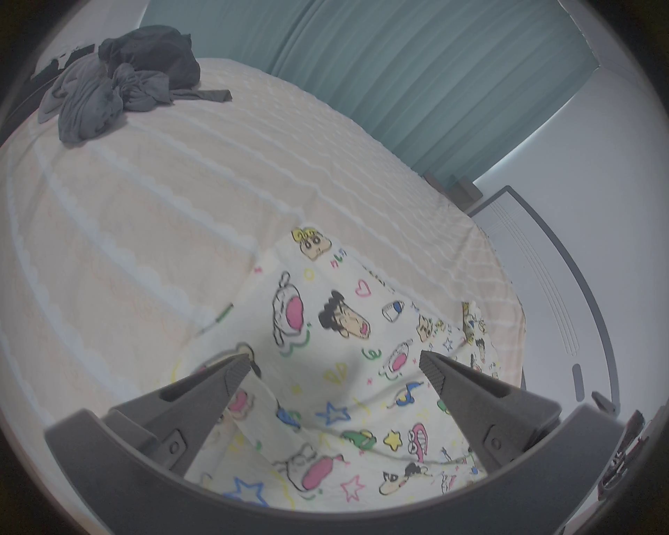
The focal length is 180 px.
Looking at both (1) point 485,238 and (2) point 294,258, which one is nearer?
(2) point 294,258

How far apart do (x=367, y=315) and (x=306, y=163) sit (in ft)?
0.928

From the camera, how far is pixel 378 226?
0.326 metres

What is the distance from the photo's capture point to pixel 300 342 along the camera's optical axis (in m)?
0.145

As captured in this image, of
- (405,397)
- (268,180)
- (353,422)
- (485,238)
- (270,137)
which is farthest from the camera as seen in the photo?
(485,238)

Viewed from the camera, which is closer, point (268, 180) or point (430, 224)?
point (268, 180)

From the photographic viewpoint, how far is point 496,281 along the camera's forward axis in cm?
49.0

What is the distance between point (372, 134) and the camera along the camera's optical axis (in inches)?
43.70

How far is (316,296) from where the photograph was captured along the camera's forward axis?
6.93 inches

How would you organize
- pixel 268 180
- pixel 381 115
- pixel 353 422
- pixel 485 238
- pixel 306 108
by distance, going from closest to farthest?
pixel 353 422 → pixel 268 180 → pixel 306 108 → pixel 485 238 → pixel 381 115

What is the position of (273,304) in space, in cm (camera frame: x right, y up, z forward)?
(-4.9, -3.0, 14.1)

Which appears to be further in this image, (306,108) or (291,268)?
(306,108)

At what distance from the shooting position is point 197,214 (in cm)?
14.9

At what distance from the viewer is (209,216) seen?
0.156 m

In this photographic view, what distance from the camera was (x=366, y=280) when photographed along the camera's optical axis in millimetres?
225

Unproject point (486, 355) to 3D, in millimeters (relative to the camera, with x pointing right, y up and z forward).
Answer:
(366, -211, 324)

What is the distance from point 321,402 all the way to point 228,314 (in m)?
0.098

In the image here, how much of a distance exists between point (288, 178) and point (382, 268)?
196mm

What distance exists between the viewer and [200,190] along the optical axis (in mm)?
162

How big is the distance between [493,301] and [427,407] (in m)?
0.482

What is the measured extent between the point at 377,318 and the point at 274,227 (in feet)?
0.518

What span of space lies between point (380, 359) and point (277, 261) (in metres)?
0.142

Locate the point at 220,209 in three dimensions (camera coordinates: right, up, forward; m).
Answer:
(-0.119, 0.062, 0.167)
